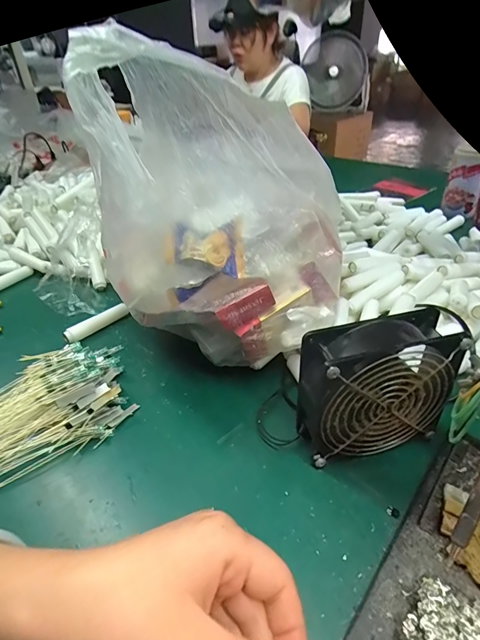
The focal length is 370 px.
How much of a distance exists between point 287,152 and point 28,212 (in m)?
0.485

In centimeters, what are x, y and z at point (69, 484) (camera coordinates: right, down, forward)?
(-14.3, 13.9, 31.3)

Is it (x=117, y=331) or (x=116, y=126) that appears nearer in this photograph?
(x=116, y=126)

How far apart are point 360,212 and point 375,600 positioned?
605 mm

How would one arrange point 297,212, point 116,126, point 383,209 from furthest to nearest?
point 383,209
point 297,212
point 116,126

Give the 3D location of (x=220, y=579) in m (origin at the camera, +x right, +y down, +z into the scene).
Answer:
(-0.009, 0.119, 0.170)

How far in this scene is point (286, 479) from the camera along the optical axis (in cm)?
31.1

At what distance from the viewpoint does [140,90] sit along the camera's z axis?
9.80 inches

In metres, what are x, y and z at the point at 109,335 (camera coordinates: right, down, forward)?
(-0.165, 0.019, 0.472)

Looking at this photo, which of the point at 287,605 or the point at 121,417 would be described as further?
the point at 121,417

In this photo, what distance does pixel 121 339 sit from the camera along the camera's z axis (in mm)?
468

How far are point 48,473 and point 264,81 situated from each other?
1.150 m

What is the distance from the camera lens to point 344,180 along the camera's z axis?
102.9 cm

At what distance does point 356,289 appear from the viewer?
17.33 inches

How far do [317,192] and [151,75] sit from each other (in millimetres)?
204

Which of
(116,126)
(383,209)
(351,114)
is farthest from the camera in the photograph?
(351,114)

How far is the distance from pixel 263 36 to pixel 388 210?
2.148 ft

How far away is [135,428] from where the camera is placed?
0.358 metres

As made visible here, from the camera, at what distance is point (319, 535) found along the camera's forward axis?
274 millimetres

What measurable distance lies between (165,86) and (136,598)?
288mm

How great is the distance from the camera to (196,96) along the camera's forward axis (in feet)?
0.847

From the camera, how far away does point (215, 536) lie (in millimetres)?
175

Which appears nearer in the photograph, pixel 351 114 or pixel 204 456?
pixel 204 456
